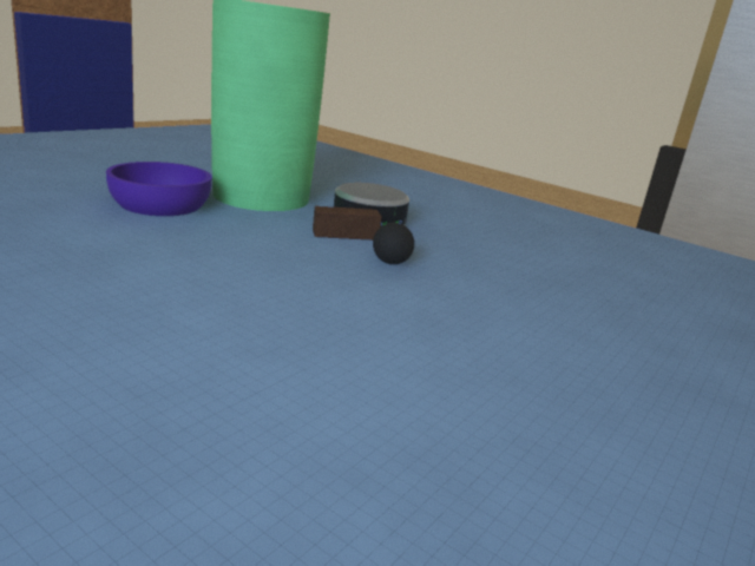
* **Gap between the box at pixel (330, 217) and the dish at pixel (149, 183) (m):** 0.116
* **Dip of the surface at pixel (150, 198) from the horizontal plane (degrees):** 80
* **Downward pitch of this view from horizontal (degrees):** 22
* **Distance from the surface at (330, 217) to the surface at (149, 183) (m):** 0.225
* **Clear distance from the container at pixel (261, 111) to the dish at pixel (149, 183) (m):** 0.013
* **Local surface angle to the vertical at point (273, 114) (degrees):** 1
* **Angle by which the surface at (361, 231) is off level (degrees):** 90
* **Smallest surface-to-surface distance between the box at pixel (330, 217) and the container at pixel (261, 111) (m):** 0.069
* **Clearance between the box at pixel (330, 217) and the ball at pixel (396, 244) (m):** 0.044
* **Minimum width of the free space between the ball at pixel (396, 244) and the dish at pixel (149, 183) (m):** 0.194
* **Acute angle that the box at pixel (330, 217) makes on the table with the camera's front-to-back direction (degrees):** 75
